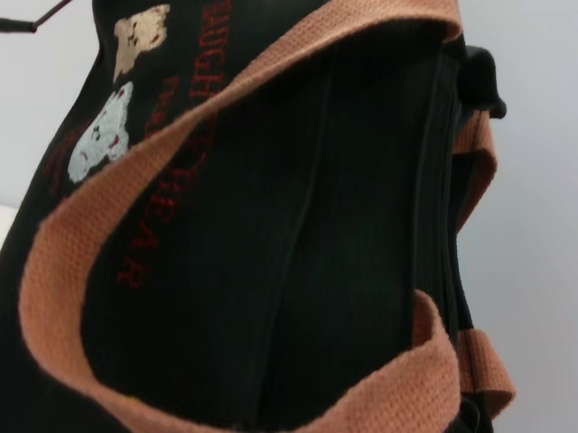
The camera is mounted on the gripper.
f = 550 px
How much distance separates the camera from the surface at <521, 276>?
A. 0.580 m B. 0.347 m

A

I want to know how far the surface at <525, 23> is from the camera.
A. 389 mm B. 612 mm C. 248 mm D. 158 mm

B

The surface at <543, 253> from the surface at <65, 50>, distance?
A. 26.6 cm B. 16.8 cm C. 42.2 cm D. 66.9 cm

D

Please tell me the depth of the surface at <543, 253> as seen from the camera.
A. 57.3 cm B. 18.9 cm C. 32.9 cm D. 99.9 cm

A

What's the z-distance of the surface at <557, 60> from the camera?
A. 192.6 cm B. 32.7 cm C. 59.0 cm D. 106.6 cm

C

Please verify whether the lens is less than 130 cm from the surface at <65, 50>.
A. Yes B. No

A

